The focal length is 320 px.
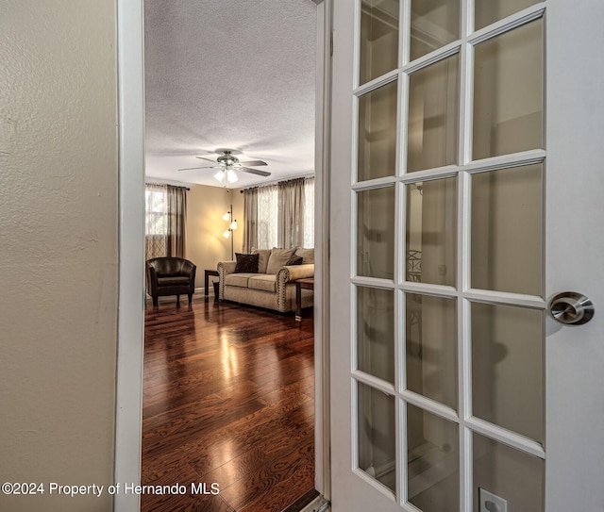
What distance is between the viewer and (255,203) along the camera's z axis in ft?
23.0

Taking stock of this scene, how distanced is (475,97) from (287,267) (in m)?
3.85

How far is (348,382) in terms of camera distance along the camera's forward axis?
1150mm

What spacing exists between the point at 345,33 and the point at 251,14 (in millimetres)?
1021

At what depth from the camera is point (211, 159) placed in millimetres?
4836

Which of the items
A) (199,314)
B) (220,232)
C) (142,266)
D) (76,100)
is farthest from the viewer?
(220,232)

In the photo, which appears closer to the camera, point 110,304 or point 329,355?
point 110,304

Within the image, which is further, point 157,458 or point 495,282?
point 157,458

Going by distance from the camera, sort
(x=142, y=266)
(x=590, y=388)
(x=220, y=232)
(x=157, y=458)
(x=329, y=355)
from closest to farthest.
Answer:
(x=590, y=388) → (x=142, y=266) → (x=329, y=355) → (x=157, y=458) → (x=220, y=232)

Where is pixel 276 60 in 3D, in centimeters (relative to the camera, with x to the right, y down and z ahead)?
(-18, -143, 234)

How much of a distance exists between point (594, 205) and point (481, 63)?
0.46 m

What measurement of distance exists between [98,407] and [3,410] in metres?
0.19

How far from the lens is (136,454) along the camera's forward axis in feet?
2.95

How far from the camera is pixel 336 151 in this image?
3.97 feet

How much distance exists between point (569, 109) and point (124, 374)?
1.24 meters

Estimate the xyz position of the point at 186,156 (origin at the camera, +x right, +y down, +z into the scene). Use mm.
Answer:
(-1714, -1483, 4738)

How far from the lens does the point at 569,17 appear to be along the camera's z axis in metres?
0.68

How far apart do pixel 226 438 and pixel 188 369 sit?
1.08m

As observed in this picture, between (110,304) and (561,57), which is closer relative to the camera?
(561,57)

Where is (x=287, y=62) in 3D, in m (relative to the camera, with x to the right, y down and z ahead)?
(-0.11, -1.43, 2.37)

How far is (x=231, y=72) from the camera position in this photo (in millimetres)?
2488

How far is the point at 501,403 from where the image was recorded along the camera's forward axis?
804mm

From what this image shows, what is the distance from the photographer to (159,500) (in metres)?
1.29
